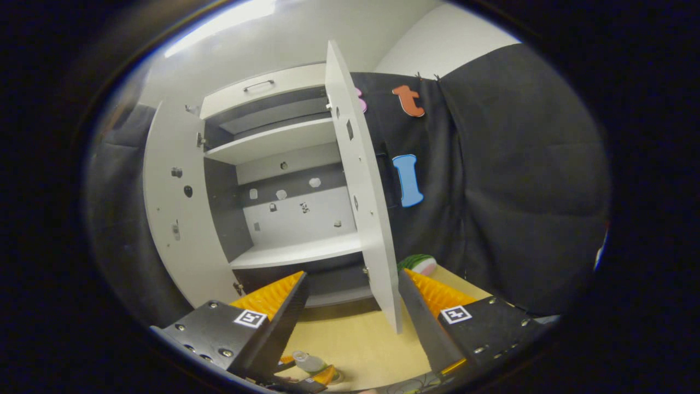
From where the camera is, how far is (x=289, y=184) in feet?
2.388

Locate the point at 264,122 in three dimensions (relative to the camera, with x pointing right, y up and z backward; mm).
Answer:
(-387, 401, -650)

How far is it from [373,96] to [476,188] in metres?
0.865

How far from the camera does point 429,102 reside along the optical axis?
2.852ft

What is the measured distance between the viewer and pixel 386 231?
24.5 cm

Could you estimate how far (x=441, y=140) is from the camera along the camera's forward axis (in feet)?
2.934

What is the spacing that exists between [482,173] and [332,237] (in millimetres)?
918

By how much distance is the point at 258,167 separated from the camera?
0.700 metres

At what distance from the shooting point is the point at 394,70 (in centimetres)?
110.8

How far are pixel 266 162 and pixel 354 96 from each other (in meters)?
0.609

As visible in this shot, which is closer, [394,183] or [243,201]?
[243,201]

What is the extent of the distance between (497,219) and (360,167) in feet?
3.125

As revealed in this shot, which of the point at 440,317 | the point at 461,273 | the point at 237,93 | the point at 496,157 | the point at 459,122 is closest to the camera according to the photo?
the point at 440,317

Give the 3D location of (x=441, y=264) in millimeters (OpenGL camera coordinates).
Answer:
(609, -480, -998)

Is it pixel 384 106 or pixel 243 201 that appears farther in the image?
pixel 384 106

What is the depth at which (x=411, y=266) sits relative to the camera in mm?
726

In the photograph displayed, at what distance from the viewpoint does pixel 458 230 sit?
3.229ft

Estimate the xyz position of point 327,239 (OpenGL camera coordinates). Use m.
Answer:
(-0.096, -0.182, -0.703)

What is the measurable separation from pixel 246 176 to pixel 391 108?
2.828 feet

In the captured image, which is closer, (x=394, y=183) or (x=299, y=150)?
(x=299, y=150)

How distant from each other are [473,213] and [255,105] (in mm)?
1293

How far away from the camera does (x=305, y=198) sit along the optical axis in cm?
74.4

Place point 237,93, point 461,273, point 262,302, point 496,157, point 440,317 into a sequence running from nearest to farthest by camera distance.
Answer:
point 440,317, point 262,302, point 237,93, point 496,157, point 461,273
